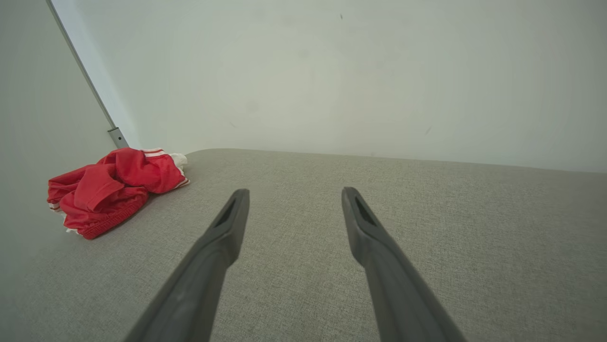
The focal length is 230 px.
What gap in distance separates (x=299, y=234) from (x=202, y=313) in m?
0.207

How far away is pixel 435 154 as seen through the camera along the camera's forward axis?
0.510 metres

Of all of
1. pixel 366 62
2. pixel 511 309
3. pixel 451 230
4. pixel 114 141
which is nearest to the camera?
pixel 511 309

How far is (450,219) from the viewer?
0.249 metres

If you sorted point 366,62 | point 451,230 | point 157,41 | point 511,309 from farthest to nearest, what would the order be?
1. point 157,41
2. point 366,62
3. point 451,230
4. point 511,309

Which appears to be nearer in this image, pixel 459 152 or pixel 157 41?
pixel 459 152

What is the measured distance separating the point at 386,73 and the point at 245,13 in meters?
0.361

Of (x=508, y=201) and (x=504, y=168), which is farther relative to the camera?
(x=504, y=168)

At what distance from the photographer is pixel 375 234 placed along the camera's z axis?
8.2cm

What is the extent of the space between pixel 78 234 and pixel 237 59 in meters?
0.508

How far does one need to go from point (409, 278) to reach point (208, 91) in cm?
77.1

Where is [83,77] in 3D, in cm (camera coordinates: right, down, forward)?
(-82.6, -34.8, 83.3)

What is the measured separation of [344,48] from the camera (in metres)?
0.488

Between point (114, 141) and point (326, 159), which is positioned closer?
point (326, 159)

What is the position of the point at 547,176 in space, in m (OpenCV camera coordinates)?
(0.322, 0.008, 0.295)

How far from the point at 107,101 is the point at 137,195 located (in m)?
0.827

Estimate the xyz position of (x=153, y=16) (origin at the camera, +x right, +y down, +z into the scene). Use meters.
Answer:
(-0.441, -0.454, 0.663)

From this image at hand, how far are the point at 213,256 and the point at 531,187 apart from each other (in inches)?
14.64

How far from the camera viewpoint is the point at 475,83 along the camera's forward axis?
1.372ft

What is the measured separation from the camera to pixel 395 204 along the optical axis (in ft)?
0.927

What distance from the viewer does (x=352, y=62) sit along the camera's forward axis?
49.5 centimetres

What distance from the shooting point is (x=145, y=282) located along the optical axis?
252mm

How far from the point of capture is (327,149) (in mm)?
624
